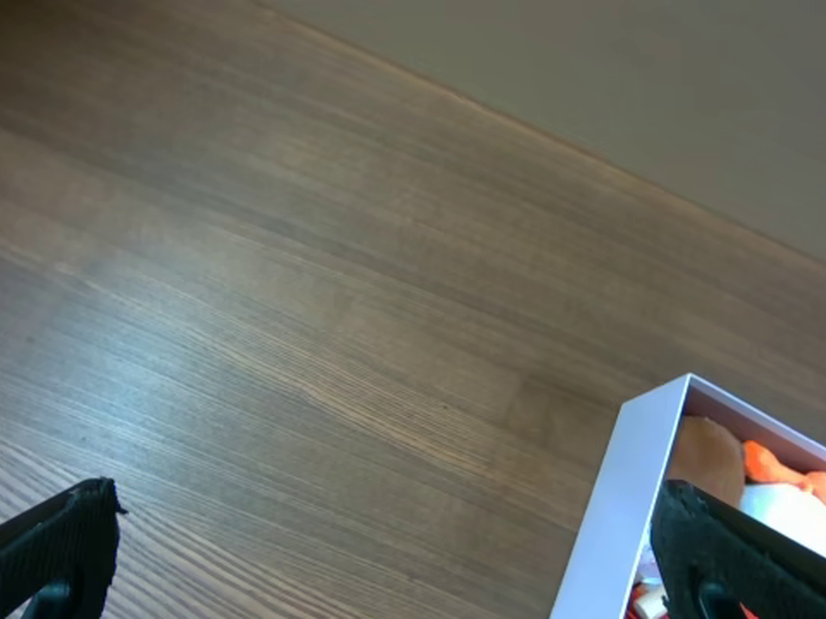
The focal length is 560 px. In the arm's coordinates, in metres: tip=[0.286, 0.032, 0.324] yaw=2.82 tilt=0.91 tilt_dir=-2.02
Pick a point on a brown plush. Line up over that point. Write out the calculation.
Brown plush: pixel (708, 454)
Going straight down, the gripper lands at: (305, 559)
Error right in the picture ≈ 0.274 m
Error up in the picture ≈ 0.068 m
Picture right, in the arm's axes = (cos(yaw), sin(yaw)) = (cos(2.82), sin(2.82)) = (-0.949, 0.316)
Picture up, in the arm's axes = (-sin(yaw), cos(yaw)) = (-0.316, -0.949)
Move = error right * picture right + error up * picture up = 0.274 * (-0.949, 0.316) + 0.068 * (-0.316, -0.949) = (-0.282, 0.022) m
Goal = tip + move = (0.286, 0.032) + (-0.282, 0.022) = (0.004, 0.054) m
Length of the move = sqrt((-0.282)^2 + 0.022^2) = 0.283 m
Already lined up (within 0.02 m)? 0.283 >= 0.02, so no
